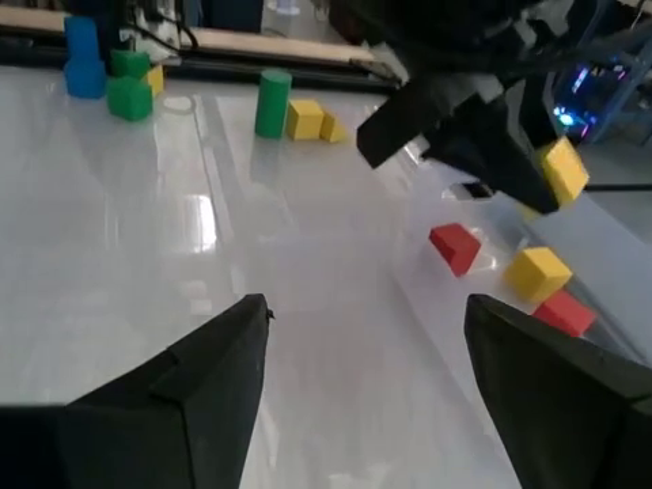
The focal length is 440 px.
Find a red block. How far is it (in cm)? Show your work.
Pixel: (458, 245)
Edge pixels: (444, 225), (470, 263)
Size in pixels = √((470 - 444)² + (263 - 225)²) = 46 px
True size ≈ 3.7 cm
Distance from the camera = focal length · true size / size in pixels = 440 · 3.7 / 46 = 35.4 cm
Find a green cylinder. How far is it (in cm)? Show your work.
Pixel: (273, 94)
Edge pixels: (267, 138), (277, 69)
Size in pixels = √((277 - 267)² + (138 - 69)²) = 70 px
True size ≈ 6.9 cm
Distance from the camera = focal length · true size / size in pixels = 440 · 6.9 / 70 = 43.4 cm
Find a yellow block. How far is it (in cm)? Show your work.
Pixel: (303, 122)
Edge pixels: (304, 99), (304, 139)
Size in pixels = 139 - 99 = 40 px
True size ≈ 4.3 cm
Distance from the camera = focal length · true size / size in pixels = 440 · 4.3 / 40 = 47.3 cm
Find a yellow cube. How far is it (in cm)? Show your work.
Pixel: (535, 276)
Edge pixels: (516, 293), (554, 255)
Size in pixels = √((554 - 516)² + (293 - 255)²) = 54 px
True size ≈ 4.2 cm
Distance from the camera = focal length · true size / size in pixels = 440 · 4.2 / 54 = 34.2 cm
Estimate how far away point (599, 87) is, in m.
2.75
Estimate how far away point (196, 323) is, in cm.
27.9
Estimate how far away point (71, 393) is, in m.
0.23
